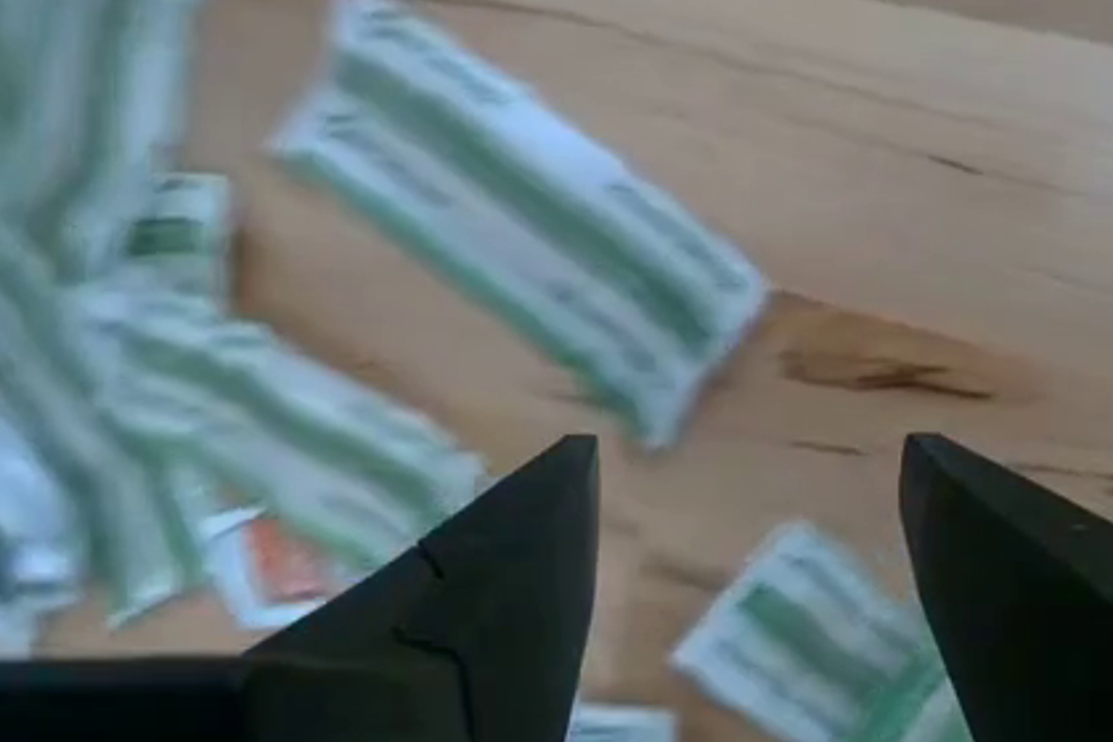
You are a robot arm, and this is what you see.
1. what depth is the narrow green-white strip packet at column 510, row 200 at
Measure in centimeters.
14.3 centimeters
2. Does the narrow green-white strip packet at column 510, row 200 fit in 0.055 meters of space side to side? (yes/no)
yes
